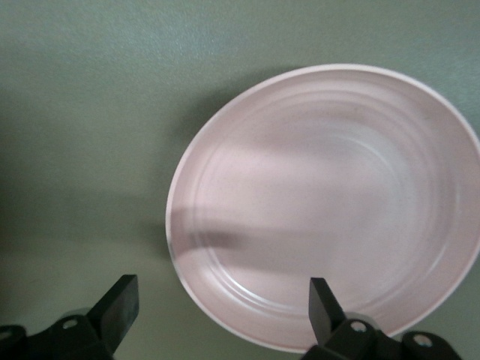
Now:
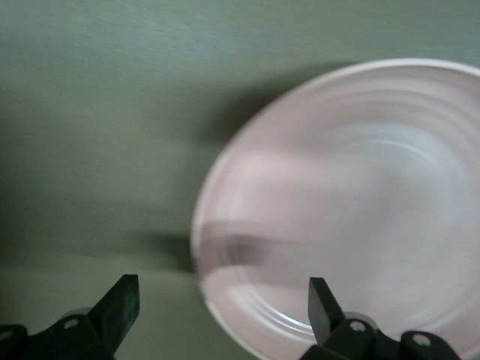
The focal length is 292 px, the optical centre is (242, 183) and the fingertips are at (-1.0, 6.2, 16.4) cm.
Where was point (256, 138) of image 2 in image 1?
[219, 132]
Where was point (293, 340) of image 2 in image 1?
[258, 314]
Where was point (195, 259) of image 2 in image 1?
[170, 241]
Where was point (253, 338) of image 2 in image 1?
[224, 313]
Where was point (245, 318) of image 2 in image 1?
[216, 295]
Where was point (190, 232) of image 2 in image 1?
[165, 217]
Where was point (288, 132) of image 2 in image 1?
[247, 127]
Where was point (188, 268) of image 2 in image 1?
[165, 251]
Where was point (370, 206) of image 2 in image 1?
[324, 193]
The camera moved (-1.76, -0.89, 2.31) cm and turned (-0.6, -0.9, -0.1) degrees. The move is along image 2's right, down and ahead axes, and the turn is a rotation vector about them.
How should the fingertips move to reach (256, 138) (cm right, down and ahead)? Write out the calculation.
Same point in image 1: (219, 132)
Lens distortion: small
With the camera's turn undone = (219, 132) rotated by (0.6, 0.9, 0.1) degrees = (224, 129)
Disparity in x = 224 - 256 = -32 px
Pixels from centre = 224 - 242 = -18 px
Depth = (focal length * move right - pixels from centre * move ahead) / disparity = (292 * (-1.76) - (-18) * 2.31) / (-32) = (-513.92 - (-41.58)) / (-32) = -472.34 / (-32) = 14.8 cm
Right of the camera = (x - centre x) * depth / focal length = (256 - 242) * 14.8 / 292 = 0.7 cm
Down from the camera = (y - centre y) * depth / focal length = (138 - 183) * 14.8 / 292 = -2.3 cm
From the fingertips = (right, down, depth) - fingertips = (0.7, -2.3, 14.8) - (-1.0, 6.2, 16.4) = (1.7, -8.5, -1.6) cm
Between the fingers? no
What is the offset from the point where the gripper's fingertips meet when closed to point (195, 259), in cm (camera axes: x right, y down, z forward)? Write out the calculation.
Same point in image 1: (170, 241)
Lens distortion: small
With the camera's turn undone = (170, 241) rotated by (0.6, 0.9, 0.1) degrees = (175, 237)
Disparity in y = 237 - 259 = -22 px
Pixels from centre = 237 - 183 = 54 px
Depth = (focal length * move down - pixels from centre * move ahead) / disparity = (292 * (-0.89) - 54 * 2.31) / (-22) = (-259.88 - 124.74) / (-22) = -384.62 / (-22) = 17.5 cm
Right of the camera = (x - centre x) * depth / focal length = (195 - 242) * 17.5 / 292 = -2.8 cm
Down from the camera = (y - centre y) * depth / focal length = (259 - 183) * 17.5 / 292 = 4.6 cm
From the fingertips = (right, down, depth) - fingertips = (-2.8, 4.6, 17.5) - (-1.0, 6.2, 16.4) = (-1.8, -1.6, 1.1) cm
Between the fingers? maybe
